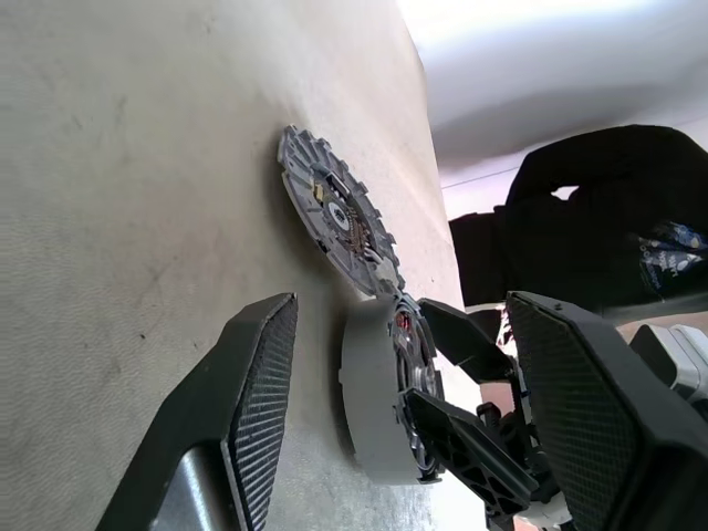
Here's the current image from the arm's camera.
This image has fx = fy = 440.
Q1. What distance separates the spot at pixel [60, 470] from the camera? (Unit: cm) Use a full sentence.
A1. Measured from the camera, the spot at pixel [60, 470] is 7.5 centimeters away.

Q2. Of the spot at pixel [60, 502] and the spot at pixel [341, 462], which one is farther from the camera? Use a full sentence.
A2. Of the pair the spot at pixel [341, 462] and the spot at pixel [60, 502], the one farther out is the spot at pixel [341, 462].

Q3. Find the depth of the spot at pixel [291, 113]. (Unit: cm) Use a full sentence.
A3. From where the picture was taken, the spot at pixel [291, 113] is about 20.4 centimeters away.

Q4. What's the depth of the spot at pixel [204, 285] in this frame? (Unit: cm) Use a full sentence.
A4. The distance from the camera to the spot at pixel [204, 285] is 12.2 centimeters.

